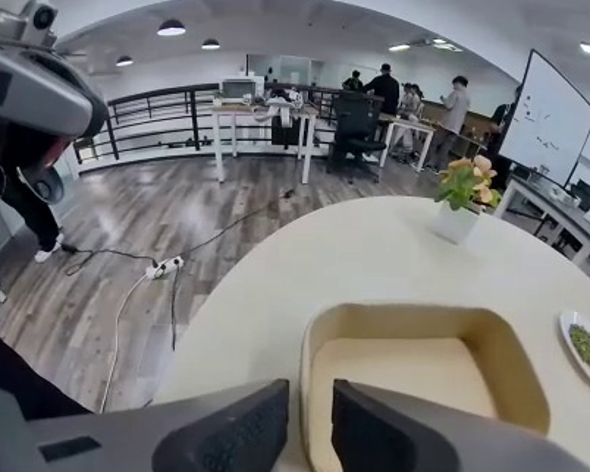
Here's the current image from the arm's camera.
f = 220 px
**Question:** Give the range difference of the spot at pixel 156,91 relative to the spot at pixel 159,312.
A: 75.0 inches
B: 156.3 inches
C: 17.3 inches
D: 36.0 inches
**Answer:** A

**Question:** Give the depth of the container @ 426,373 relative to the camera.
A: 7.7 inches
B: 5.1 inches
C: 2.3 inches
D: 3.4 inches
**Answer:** B

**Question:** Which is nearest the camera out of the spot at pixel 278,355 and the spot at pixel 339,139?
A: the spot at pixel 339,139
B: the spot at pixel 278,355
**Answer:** B

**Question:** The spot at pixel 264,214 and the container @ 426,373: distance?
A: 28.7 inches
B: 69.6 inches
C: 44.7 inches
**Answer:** B

